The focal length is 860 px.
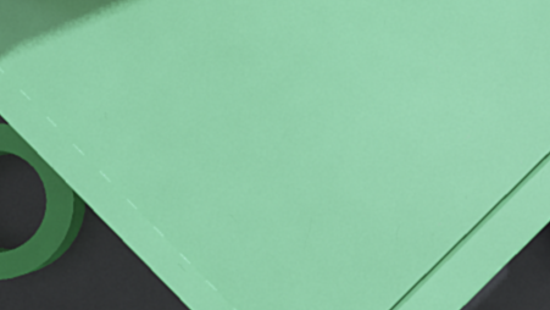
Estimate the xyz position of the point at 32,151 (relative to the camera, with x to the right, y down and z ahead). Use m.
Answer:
(-0.179, -0.002, 0.635)

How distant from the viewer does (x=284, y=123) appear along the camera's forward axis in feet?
0.832

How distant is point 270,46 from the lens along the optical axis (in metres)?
0.255

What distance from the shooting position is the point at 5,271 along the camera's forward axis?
63.0 centimetres

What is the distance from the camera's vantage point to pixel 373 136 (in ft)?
0.835

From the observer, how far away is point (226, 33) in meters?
0.254

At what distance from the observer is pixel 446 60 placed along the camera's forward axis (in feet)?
0.842

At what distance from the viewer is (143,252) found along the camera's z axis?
0.249 metres

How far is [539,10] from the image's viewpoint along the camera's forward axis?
10.18 inches

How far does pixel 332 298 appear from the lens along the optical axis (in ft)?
0.824
